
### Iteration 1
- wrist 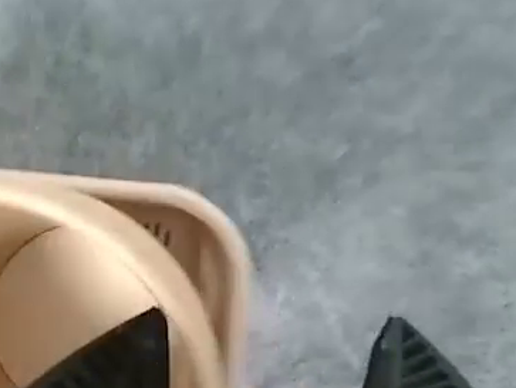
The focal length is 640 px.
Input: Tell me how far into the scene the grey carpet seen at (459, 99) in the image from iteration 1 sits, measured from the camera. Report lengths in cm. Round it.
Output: Roughly 28cm
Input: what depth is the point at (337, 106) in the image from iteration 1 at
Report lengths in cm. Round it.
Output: Roughly 27cm

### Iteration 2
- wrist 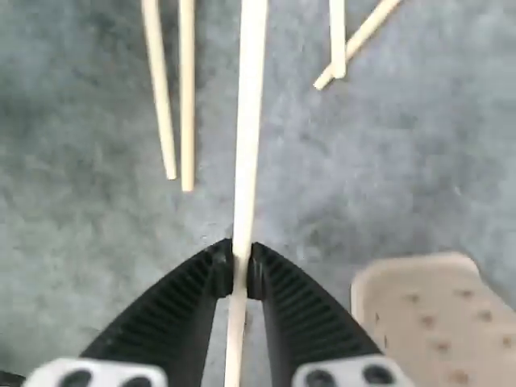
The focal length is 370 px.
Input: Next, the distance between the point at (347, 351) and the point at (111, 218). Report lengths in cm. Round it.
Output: Roughly 15cm
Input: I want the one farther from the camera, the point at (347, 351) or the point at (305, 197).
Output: The point at (305, 197)
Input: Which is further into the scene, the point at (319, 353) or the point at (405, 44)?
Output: The point at (405, 44)
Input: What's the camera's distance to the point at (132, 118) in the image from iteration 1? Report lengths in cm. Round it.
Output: Roughly 26cm
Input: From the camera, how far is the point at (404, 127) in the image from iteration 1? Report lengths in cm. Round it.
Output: Roughly 28cm
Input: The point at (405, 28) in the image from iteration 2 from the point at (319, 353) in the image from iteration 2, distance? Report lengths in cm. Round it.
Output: Roughly 15cm
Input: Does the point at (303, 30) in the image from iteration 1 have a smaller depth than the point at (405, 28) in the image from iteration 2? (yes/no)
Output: No
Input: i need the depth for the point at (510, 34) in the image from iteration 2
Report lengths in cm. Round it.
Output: Roughly 17cm
